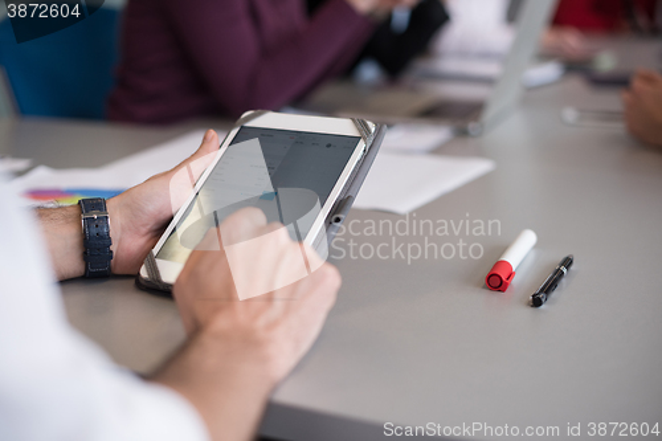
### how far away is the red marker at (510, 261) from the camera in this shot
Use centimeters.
116.0

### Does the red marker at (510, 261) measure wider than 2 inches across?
No.

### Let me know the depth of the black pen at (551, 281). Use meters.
1.121

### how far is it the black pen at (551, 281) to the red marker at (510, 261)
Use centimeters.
6.1

